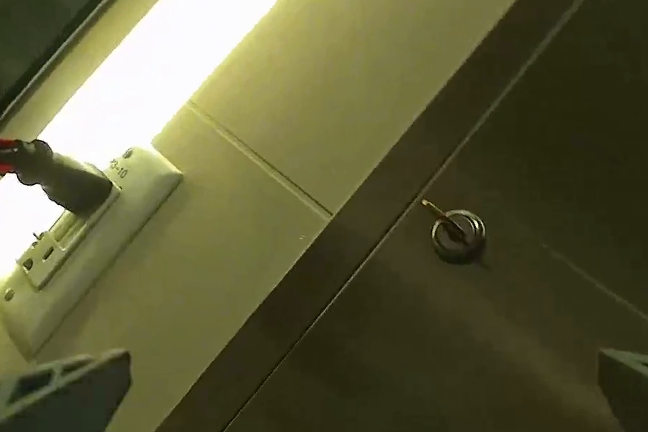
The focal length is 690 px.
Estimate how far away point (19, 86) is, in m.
0.337
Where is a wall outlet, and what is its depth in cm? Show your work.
Position in the image: (65, 260)
Edges: (2, 321), (151, 147)
Span in the image = sqrt((151 - 2)^2 + (321 - 147)^2) = 229 px
Physical span ≈ 11.9 cm
Depth = focal length * physical span / span in the image = 690 * 11.9 / 229 = 35.9 cm
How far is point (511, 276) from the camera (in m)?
0.266
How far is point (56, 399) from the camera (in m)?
0.091
